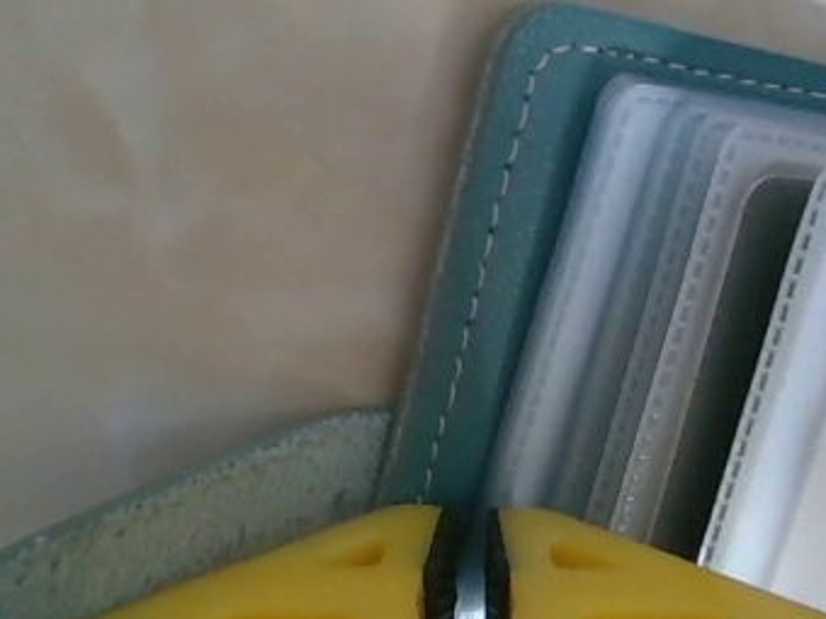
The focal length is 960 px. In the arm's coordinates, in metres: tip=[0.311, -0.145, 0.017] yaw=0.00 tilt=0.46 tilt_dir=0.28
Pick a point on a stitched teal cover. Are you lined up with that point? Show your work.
Stitched teal cover: pixel (491, 243)
Going straight down, the gripper lands at: (470, 550)
Gap right in the picture ≈ 0.002 m
Gap up in the picture ≈ 0.032 m
Picture right, in the arm's axes = (cos(yaw), sin(yaw)) = (cos(0.00), sin(0.00)) = (1.000, 0.000)
Picture up, in the arm's axes = (-sin(yaw), cos(yaw)) = (0.000, 1.000)
Move = gap right × picture right + gap up × picture up = 0.002 × (1.000, 0.000) + 0.032 × (0.000, 1.000) = (0.002, 0.032) m
Target = tip + move = (0.311, -0.145) + (0.002, 0.032) = (0.313, -0.113) m
Distance to move = √(0.002² + 0.032²) = 0.032 m
Lined up (within 0.02 m)? 0.032 ≥ 0.02, so no
